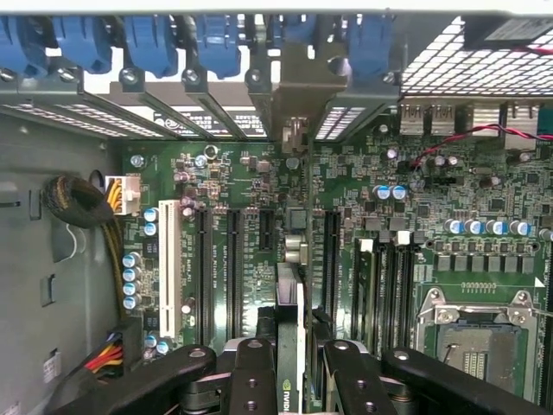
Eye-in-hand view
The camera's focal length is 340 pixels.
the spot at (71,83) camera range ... 108 mm
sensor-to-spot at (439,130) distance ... 196 mm
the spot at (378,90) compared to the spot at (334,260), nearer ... the spot at (378,90)
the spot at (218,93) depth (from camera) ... 114 mm
